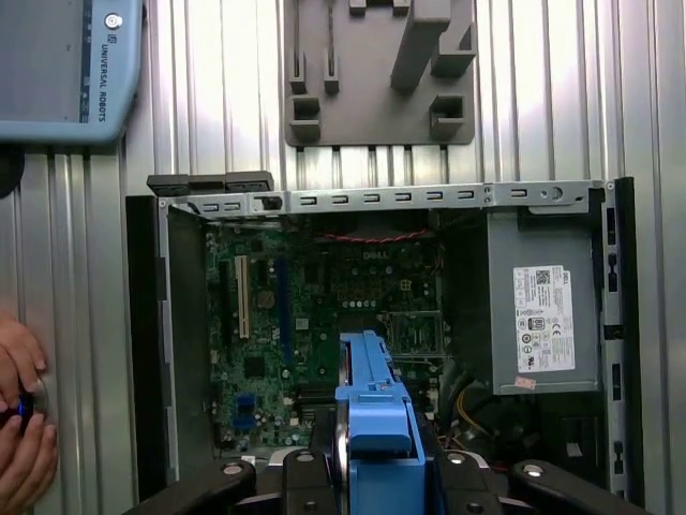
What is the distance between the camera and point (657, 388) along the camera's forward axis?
473 mm

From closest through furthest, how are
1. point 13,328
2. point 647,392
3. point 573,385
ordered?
point 573,385
point 13,328
point 647,392

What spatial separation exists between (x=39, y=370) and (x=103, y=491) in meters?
0.153

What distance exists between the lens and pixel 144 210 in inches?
11.66

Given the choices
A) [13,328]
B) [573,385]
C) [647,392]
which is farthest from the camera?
[647,392]

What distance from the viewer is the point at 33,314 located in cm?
46.5

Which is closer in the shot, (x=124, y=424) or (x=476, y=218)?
(x=476, y=218)

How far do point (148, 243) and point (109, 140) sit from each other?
211 millimetres

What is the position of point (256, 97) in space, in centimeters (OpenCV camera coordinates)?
(-9.6, -18.5, 47.0)

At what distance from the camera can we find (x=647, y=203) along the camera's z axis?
18.63 inches

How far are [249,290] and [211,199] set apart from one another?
167 mm

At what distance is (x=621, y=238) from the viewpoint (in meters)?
0.302

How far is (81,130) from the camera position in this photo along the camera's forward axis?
433mm

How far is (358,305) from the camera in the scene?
443mm

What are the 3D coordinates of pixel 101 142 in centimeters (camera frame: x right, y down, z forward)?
(-25.2, -12.6, 43.8)

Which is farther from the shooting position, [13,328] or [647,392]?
[647,392]

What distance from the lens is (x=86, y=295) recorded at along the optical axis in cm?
46.7

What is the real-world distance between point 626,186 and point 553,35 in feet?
0.884

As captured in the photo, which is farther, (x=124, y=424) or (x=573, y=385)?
(x=124, y=424)

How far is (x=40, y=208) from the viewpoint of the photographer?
0.466m

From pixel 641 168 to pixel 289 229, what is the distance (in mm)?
400

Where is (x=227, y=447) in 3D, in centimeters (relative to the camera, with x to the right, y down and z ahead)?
(-12.3, 19.7, 45.1)

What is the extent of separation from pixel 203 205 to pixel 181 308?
3.68 inches
